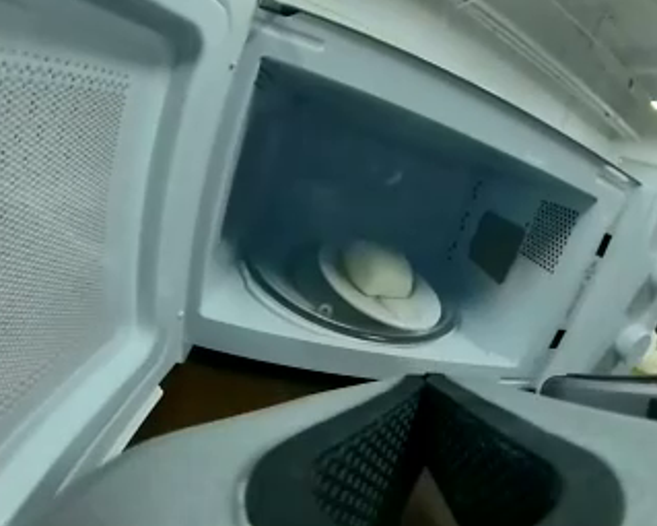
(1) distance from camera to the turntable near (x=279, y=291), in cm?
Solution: 27.4 centimetres
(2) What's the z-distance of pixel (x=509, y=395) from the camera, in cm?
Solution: 8.2 centimetres
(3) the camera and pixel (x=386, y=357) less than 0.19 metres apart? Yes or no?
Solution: no
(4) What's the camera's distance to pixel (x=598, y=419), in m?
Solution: 0.058 metres
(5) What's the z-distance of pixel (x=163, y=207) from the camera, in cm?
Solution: 15.3 centimetres
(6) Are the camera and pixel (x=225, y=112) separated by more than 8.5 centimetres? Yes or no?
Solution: yes
